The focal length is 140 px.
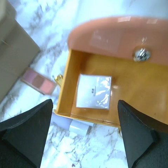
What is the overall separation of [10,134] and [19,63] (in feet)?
1.138

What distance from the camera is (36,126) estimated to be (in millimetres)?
108

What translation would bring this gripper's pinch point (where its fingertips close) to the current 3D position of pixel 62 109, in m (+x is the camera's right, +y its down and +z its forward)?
(-0.036, 0.021, 0.075)

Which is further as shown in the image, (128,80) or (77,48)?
(128,80)

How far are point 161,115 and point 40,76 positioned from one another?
0.328 meters

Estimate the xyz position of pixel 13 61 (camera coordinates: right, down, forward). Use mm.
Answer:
(-178, -58, 354)

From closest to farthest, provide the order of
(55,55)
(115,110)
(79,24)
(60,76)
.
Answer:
(79,24)
(115,110)
(60,76)
(55,55)

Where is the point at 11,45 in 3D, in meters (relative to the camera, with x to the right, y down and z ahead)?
(-0.164, -0.089, 0.320)

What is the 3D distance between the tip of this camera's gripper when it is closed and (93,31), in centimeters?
8.3

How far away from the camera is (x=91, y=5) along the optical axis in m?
0.162

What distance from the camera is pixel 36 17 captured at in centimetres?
46.4

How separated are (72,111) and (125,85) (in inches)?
4.65

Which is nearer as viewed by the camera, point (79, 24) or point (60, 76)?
point (79, 24)

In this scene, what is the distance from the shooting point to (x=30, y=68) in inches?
16.47

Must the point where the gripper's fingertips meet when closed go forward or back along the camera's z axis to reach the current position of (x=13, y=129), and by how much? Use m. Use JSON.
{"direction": "back", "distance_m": 0.073}

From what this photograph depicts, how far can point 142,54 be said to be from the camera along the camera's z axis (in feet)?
0.522

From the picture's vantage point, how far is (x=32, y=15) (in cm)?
46.8

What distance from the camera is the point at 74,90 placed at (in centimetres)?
27.0

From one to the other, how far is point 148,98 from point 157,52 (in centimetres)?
12.3

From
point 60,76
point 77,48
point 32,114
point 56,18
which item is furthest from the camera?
point 56,18

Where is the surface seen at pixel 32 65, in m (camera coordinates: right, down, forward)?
(-0.157, -0.058, 0.427)

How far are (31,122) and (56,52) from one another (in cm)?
35.0

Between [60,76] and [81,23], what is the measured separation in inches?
9.11

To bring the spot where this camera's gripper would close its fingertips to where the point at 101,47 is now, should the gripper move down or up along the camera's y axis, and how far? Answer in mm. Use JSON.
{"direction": "up", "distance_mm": 70}

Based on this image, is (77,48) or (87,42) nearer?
(87,42)

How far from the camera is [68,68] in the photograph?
22.5cm

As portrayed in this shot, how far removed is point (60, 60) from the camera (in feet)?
1.364
